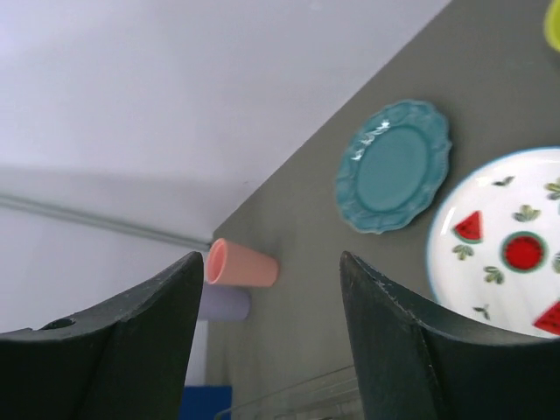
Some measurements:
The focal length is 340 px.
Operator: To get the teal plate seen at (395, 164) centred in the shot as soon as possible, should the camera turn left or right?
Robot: right
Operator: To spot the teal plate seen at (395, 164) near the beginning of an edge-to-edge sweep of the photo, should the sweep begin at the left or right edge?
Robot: right
